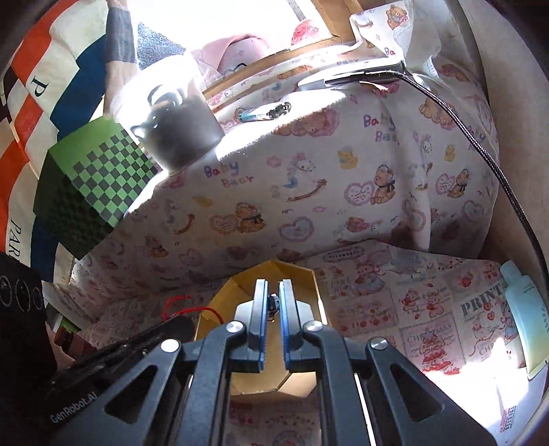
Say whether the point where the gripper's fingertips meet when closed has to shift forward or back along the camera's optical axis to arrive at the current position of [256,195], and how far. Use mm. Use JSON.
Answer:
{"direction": "forward", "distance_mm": 50}

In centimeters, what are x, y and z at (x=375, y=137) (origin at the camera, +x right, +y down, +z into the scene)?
(7.9, -7.2, 13.7)

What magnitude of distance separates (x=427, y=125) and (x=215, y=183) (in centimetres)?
18.3

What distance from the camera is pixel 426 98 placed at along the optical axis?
10.1cm

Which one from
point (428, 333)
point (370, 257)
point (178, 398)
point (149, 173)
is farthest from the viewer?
point (149, 173)

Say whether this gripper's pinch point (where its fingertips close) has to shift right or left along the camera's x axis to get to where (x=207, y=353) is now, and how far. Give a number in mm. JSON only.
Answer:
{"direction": "left", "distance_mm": 24}

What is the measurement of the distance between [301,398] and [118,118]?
0.924 ft

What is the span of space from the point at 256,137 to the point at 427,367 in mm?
219

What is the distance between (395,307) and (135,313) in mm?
389

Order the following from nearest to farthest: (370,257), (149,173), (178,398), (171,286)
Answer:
(178,398) < (370,257) < (149,173) < (171,286)

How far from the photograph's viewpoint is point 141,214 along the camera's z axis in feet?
0.654

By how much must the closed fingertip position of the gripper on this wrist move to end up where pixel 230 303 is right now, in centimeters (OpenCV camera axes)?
(-4.6, 3.8, 7.6)

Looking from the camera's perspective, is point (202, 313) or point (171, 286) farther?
point (171, 286)

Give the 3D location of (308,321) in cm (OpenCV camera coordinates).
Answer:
(1.5, 3.8, 8.3)

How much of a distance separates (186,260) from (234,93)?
0.217m

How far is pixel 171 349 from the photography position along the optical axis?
6.2cm

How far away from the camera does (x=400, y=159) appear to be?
0.139m

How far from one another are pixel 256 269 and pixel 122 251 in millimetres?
208

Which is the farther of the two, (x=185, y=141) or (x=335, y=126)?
(x=185, y=141)

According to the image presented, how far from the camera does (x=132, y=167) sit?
234mm

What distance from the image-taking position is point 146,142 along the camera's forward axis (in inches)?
6.39

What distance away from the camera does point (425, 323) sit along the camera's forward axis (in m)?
0.126

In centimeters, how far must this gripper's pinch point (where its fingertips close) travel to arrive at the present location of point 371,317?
9.0

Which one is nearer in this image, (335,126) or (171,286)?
(335,126)

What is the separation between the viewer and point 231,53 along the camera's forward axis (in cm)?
23.4

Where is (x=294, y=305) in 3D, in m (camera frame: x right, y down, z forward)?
(0.010, 0.036, 0.096)

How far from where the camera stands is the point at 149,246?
0.234 m
